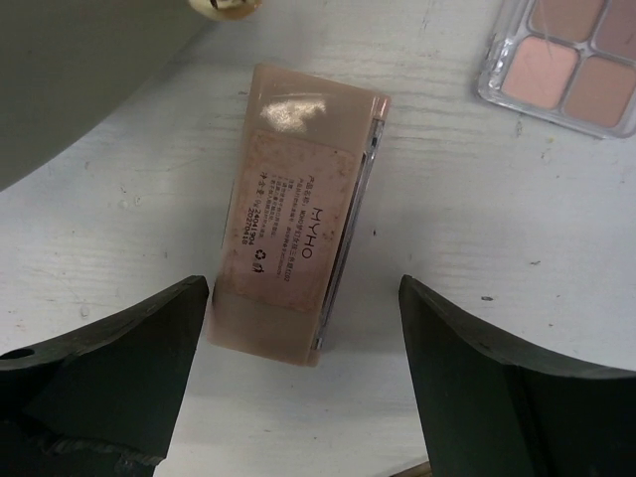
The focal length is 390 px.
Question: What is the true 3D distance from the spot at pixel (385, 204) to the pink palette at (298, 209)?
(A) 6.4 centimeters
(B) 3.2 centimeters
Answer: (B) 3.2 centimeters

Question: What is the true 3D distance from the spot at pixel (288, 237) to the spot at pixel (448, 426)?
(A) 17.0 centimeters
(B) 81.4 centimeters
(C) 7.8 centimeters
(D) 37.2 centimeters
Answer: (C) 7.8 centimeters

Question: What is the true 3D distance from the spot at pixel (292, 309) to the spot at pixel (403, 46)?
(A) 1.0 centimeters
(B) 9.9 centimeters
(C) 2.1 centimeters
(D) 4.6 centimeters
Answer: (B) 9.9 centimeters

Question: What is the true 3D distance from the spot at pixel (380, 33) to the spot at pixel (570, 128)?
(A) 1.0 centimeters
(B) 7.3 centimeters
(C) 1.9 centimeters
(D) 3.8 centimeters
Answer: (B) 7.3 centimeters

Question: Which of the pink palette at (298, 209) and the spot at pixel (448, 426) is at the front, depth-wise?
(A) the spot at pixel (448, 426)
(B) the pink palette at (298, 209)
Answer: (A) the spot at pixel (448, 426)

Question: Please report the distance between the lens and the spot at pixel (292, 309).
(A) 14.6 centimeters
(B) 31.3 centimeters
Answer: (A) 14.6 centimeters

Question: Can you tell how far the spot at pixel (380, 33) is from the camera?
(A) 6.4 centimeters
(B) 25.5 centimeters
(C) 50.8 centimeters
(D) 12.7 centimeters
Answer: (D) 12.7 centimeters

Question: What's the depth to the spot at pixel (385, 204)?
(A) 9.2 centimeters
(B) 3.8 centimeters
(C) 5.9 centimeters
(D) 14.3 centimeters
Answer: (D) 14.3 centimeters

